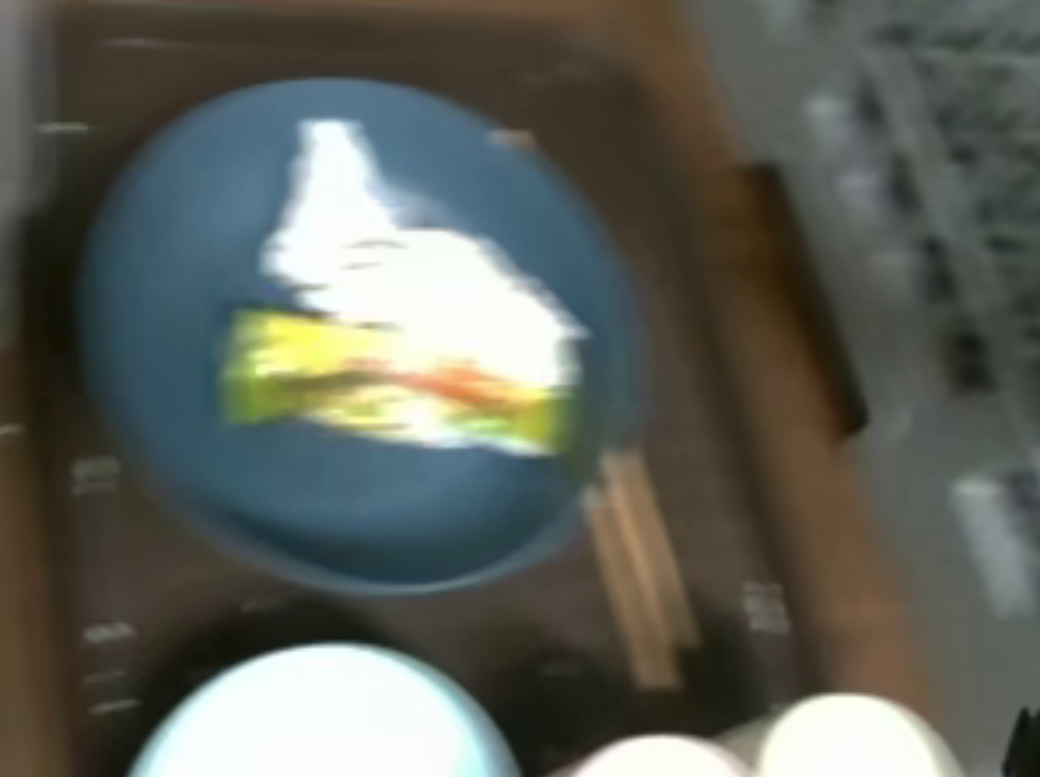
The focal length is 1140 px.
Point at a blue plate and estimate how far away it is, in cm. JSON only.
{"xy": [376, 516], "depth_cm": 42.9}
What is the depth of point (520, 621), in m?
0.437
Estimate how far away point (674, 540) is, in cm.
47.7
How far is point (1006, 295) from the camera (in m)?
0.593
